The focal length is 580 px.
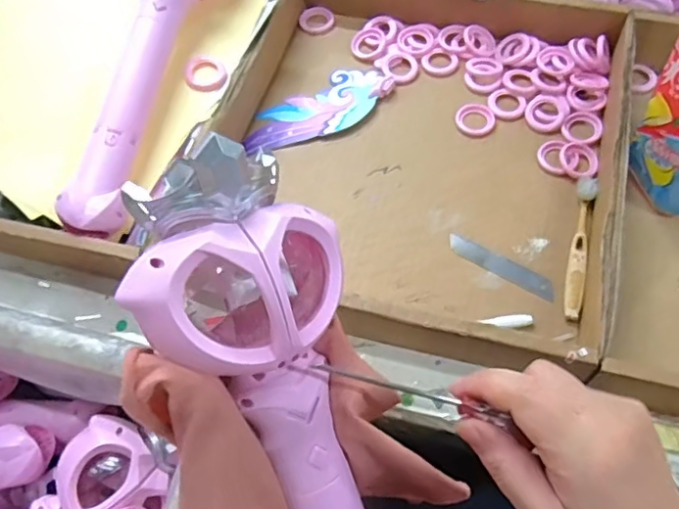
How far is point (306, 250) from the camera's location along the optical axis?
27.9 cm

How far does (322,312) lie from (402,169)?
0.963 feet

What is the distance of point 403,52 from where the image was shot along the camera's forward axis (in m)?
0.606

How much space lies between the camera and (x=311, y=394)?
0.277 meters

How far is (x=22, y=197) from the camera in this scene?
494 millimetres

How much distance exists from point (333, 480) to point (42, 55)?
0.481 metres

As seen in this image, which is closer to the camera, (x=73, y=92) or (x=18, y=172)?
(x=18, y=172)

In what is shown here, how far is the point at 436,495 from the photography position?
0.314 meters

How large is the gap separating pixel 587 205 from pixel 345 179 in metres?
0.220

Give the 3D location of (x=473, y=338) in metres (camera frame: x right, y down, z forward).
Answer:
(0.097, 0.060, 0.402)

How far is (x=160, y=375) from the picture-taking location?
0.260 meters

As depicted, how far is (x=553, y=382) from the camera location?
25.6cm

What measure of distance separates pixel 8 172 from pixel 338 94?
297 millimetres

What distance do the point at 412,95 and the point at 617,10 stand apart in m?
0.211

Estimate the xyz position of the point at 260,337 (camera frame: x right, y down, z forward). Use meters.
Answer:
(-0.035, 0.038, 0.269)

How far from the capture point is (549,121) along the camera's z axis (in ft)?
1.784

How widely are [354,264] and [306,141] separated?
0.138 m

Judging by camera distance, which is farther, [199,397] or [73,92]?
[73,92]

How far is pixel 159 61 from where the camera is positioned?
0.531 m

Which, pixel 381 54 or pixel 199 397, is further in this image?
pixel 381 54

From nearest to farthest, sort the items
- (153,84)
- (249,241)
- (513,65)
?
(249,241) < (153,84) < (513,65)

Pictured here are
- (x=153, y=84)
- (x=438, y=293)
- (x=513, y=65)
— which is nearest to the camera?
(x=438, y=293)

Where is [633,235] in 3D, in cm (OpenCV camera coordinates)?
(25.6, -1.6, 48.2)
